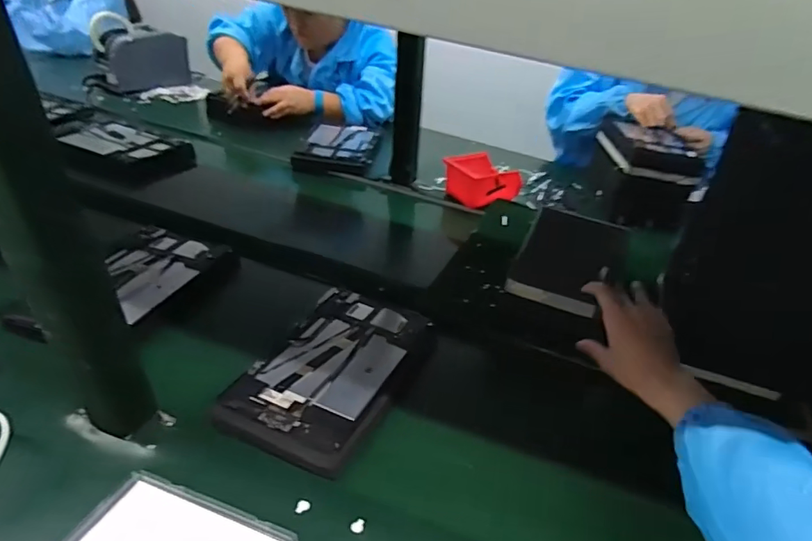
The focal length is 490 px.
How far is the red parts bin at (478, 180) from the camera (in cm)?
100.4
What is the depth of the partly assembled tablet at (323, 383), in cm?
59.0
